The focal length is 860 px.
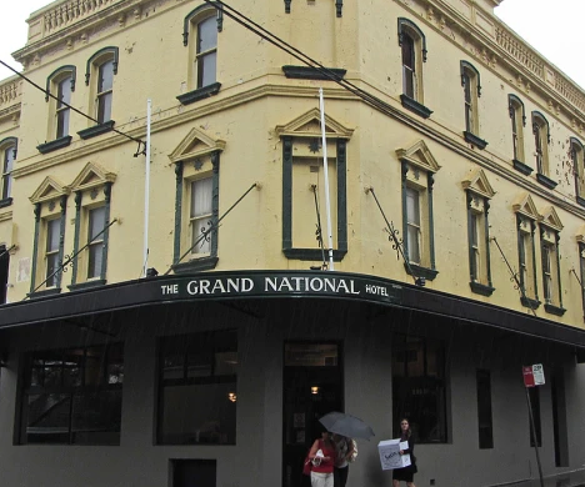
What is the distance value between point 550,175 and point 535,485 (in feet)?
30.3

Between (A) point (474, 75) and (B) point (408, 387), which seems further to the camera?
(A) point (474, 75)

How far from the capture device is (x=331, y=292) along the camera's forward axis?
45.1 feet

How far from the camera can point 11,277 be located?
2183 cm

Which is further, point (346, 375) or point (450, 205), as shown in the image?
point (450, 205)

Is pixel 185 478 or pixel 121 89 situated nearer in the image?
pixel 185 478

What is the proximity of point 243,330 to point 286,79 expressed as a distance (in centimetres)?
495

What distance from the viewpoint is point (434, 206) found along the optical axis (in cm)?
1852

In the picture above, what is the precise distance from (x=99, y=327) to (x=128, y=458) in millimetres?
2839

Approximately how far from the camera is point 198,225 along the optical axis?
17465 mm

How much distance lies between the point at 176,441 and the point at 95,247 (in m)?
5.14

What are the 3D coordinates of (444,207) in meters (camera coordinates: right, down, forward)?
(3.37, -0.79, 18.94)

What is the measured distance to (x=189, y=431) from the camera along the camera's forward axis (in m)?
16.8

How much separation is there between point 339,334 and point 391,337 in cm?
162

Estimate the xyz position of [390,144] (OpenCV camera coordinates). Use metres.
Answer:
(2.00, -2.03, 17.44)

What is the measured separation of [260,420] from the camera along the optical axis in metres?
15.3

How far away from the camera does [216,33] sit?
18.3 metres

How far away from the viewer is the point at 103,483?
17819 mm

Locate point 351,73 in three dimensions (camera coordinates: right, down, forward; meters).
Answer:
(1.17, -3.37, 16.89)

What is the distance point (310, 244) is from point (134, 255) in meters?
4.48

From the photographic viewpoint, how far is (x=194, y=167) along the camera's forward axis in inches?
696
